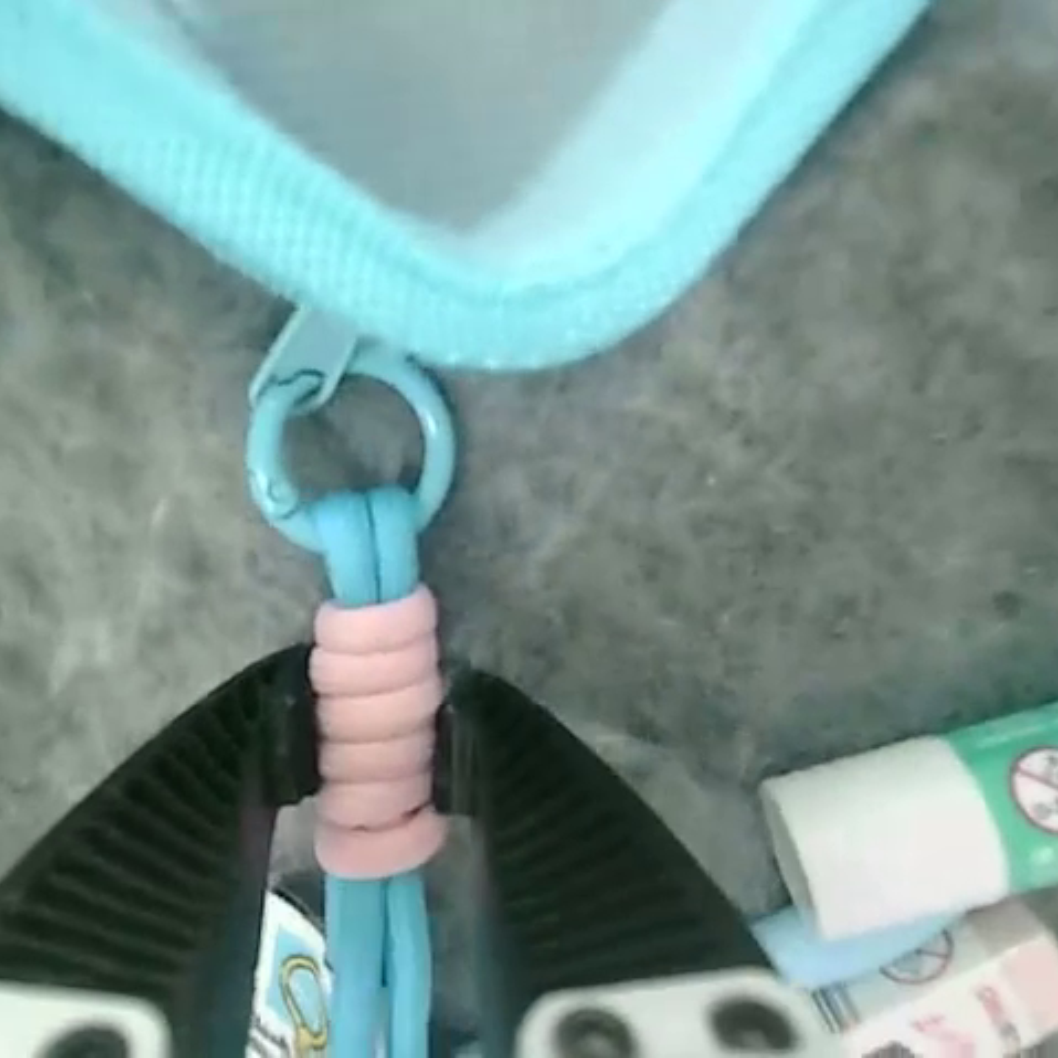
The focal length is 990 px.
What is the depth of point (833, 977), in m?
0.132
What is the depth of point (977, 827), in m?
0.117
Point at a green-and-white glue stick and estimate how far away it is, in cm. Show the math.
Pixel: (953, 813)
Edge pixels: (940, 735), (984, 904)
Apparent span = sqrt((984 - 940)^2 + (904 - 735)^2) = 175 px
Physical span: about 2.1 cm
Depth = focal length * physical span / apparent span = 990 * 2.1 / 175 = 11.9 cm
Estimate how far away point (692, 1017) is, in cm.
7.4
